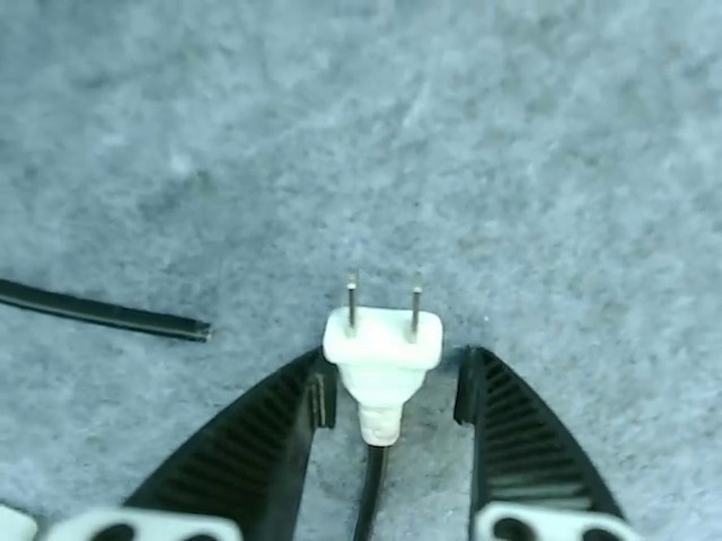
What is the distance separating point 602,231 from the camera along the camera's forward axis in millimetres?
102

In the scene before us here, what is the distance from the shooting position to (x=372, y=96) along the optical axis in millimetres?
88

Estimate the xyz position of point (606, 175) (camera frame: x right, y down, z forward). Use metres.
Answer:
(0.043, -0.018, 0.096)

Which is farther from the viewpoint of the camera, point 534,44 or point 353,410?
point 353,410

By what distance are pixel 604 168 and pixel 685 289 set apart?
0.04 metres

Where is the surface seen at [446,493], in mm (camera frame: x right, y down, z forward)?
(20, 63, 144)

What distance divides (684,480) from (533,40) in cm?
12.9

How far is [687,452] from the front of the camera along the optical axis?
0.14 m

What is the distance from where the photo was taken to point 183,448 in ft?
0.29

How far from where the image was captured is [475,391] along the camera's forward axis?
0.349ft

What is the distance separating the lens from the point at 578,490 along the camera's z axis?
0.274ft

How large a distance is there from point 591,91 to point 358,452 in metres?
0.10

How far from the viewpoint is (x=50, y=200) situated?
97mm

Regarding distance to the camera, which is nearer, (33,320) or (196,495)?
(196,495)

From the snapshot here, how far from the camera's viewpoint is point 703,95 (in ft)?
0.29

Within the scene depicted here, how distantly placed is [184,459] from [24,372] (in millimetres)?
60

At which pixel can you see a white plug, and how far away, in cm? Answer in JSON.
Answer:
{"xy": [382, 342], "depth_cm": 10.9}
